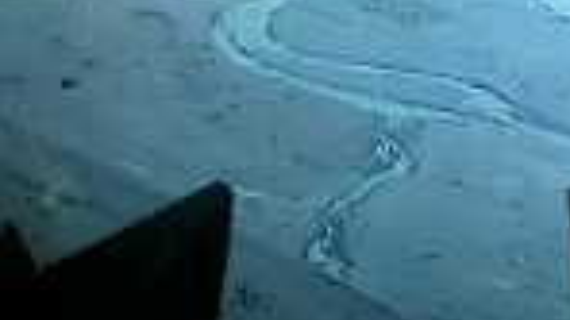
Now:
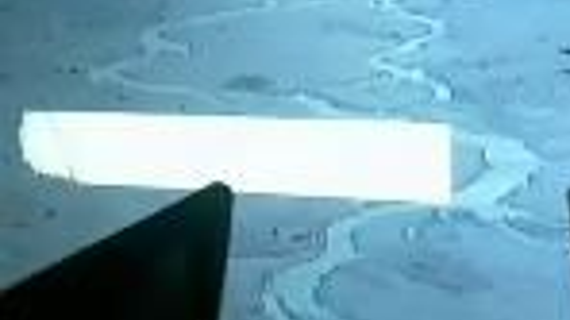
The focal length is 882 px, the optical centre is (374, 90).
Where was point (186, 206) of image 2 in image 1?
on the gripper
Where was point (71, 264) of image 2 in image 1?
on the gripper
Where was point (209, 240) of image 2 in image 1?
on the gripper
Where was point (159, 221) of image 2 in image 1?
on the gripper
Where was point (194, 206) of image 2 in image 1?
on the gripper
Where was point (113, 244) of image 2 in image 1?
on the gripper
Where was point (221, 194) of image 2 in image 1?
on the gripper
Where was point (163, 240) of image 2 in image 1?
on the gripper
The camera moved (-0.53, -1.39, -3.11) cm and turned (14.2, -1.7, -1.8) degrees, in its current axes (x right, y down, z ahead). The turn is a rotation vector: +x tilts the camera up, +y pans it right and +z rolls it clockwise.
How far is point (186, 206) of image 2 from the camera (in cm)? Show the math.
Same point in image 1: it moves with the camera, so can't triangulate
Depth by eye ≈ 15.1 cm
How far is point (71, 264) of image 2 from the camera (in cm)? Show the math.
Same point in image 1: it moves with the camera, so can't triangulate
Depth by eye ≈ 12.5 cm
